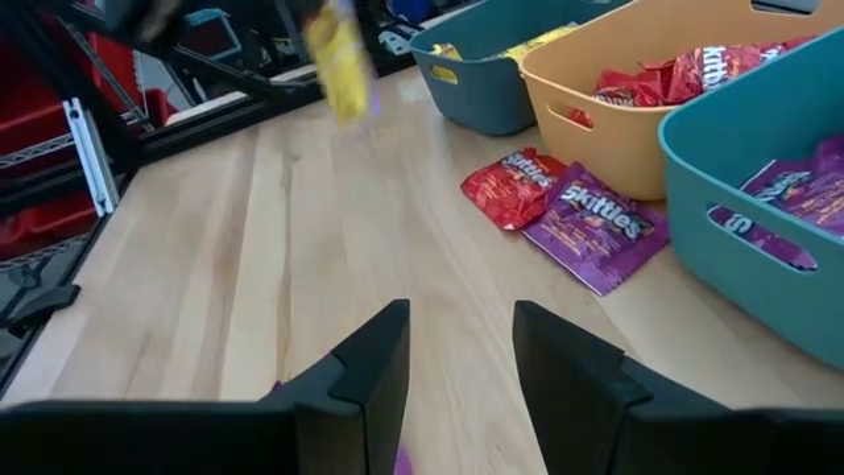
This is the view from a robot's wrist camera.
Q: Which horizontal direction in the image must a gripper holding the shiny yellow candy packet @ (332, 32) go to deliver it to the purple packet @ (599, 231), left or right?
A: right
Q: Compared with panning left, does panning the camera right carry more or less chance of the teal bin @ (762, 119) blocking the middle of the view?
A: more
